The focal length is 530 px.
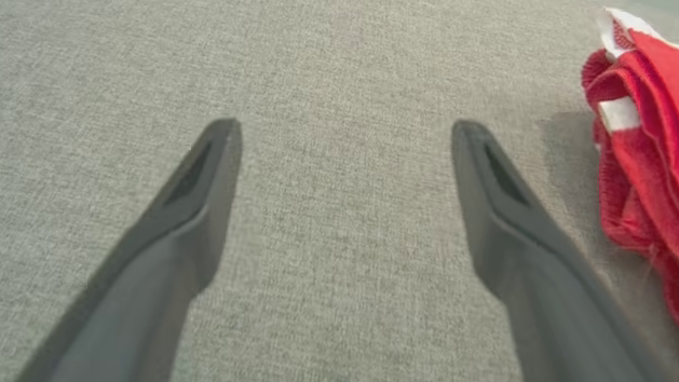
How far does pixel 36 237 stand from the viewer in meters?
0.161

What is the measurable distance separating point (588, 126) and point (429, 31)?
92 mm

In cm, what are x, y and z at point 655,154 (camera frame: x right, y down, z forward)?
(11.2, -1.3, 18.8)

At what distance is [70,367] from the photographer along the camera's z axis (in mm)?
64

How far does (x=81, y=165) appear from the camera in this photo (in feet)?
0.586

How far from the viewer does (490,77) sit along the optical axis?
10.19 inches

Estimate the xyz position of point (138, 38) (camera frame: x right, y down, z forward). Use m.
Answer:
(-0.088, -0.067, 0.224)

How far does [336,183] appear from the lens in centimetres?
19.6

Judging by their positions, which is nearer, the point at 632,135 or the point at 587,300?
the point at 587,300

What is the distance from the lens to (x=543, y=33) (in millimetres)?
301

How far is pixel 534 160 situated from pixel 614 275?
5.4 cm

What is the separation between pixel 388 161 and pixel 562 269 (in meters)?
0.133

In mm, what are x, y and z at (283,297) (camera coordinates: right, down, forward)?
(-17, 32, 167)

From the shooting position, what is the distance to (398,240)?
0.187 meters

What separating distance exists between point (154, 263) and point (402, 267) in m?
0.115

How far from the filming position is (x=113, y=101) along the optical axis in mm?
199

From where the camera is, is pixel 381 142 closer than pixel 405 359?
No

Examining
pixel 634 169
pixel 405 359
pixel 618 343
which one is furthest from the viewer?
pixel 634 169

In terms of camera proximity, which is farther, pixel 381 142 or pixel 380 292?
pixel 381 142

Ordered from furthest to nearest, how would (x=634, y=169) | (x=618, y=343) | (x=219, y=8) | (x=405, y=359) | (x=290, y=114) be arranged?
(x=219, y=8) → (x=290, y=114) → (x=634, y=169) → (x=405, y=359) → (x=618, y=343)

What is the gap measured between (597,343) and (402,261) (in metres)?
0.114

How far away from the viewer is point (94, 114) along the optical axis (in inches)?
7.59

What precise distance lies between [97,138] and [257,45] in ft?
0.279
